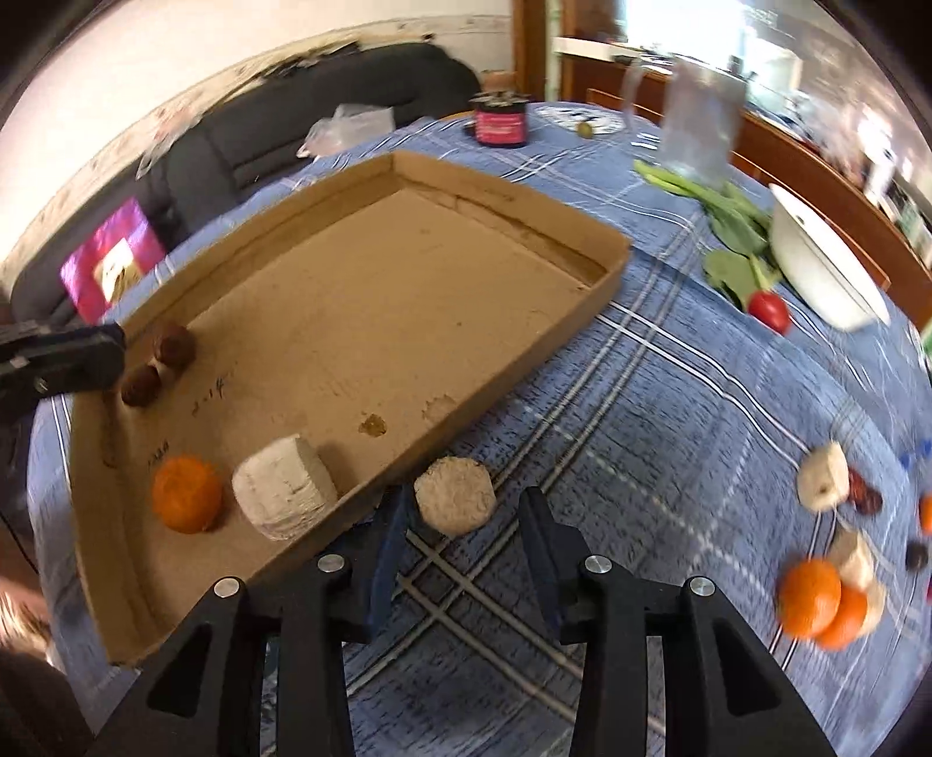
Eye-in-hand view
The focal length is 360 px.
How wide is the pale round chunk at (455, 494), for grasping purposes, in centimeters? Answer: roughly 2.6 centimeters
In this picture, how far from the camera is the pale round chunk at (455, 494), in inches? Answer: roughly 4.3 inches
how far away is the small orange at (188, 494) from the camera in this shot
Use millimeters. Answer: roughly 109 millimeters
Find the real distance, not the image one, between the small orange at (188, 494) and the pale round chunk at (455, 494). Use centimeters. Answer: roughly 10.7 centimeters
